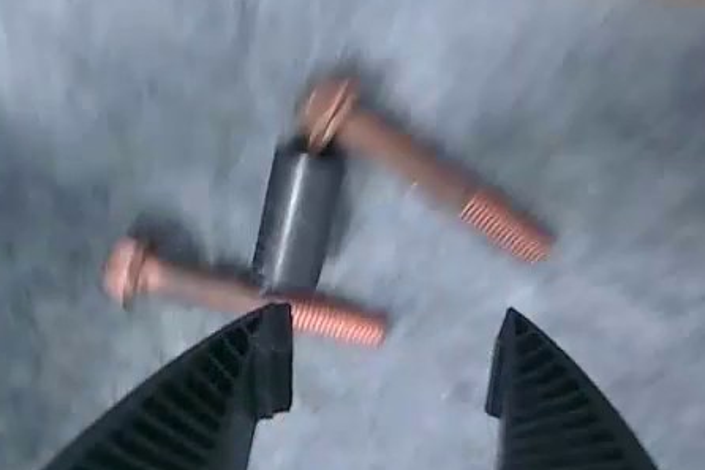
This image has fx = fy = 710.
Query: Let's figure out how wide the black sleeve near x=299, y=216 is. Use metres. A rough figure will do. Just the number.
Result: 0.02
